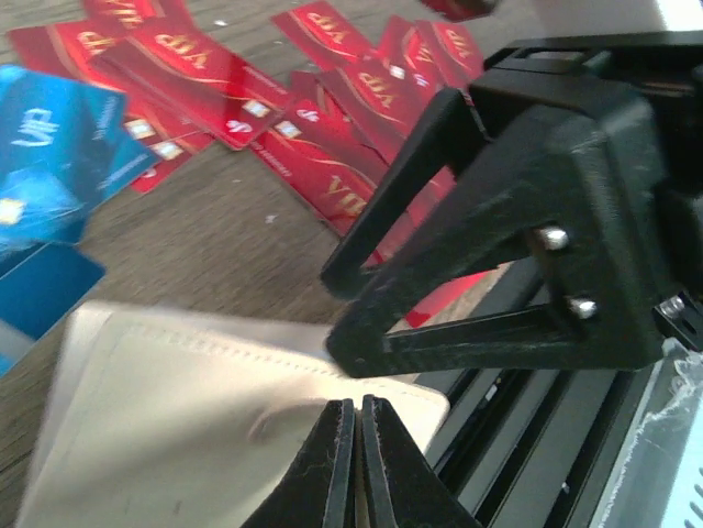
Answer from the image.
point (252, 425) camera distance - 11cm
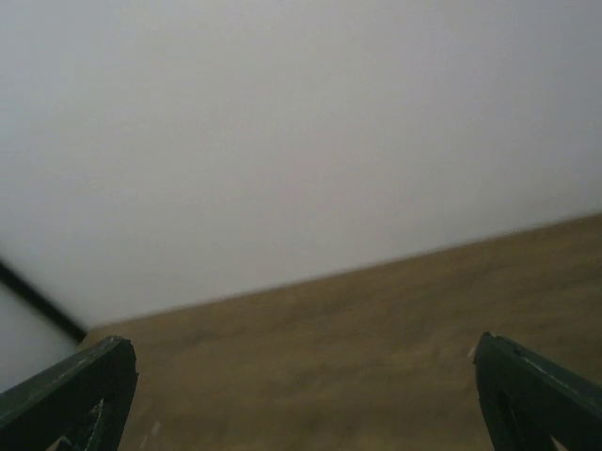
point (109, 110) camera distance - 48cm
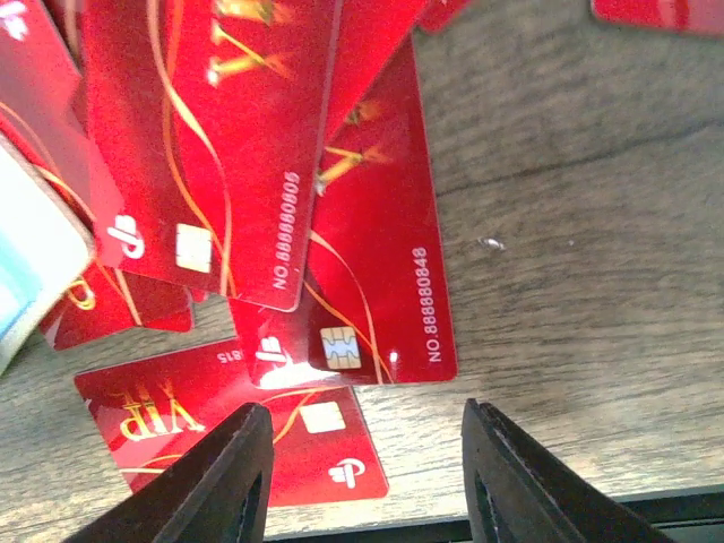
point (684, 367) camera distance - 9cm
